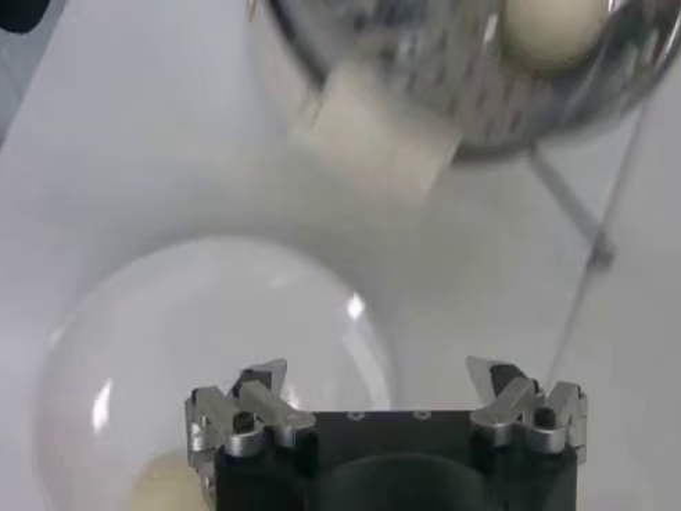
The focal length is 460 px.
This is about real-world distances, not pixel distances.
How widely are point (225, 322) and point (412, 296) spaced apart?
7.43 inches

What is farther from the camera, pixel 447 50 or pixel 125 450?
pixel 125 450

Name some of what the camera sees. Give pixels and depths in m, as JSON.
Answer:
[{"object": "plate", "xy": [217, 335], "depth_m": 0.425}, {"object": "steamer", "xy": [465, 113], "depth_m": 0.330}]

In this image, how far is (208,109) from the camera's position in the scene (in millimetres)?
421

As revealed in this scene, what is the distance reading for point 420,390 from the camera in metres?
0.48

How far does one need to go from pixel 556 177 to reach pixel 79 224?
488mm

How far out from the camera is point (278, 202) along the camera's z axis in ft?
1.44

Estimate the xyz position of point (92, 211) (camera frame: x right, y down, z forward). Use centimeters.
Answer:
(-21.2, -3.7, 40.1)

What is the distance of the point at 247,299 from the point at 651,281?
0.47 m

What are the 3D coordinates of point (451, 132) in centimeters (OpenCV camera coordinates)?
(6.5, -7.2, 26.8)

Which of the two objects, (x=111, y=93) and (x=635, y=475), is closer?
(x=111, y=93)

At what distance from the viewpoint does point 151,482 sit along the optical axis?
1.364 feet

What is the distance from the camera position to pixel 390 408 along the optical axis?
46.5 cm

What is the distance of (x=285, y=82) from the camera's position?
0.36 meters

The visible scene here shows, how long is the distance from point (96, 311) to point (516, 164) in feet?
1.45

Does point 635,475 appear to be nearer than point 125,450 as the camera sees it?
No

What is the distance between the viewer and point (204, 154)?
1.385 ft

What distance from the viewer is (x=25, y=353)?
392 millimetres
